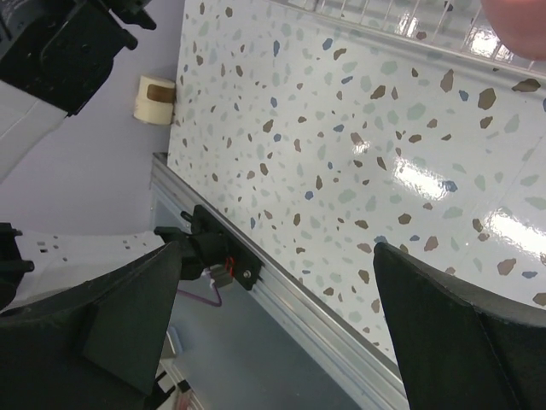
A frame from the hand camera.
Is the rack at (454, 27) on the gripper's right or left side?
Answer: Right.
How far does the camera sit from the rack at (454, 27)?
Answer: 31.6 cm.
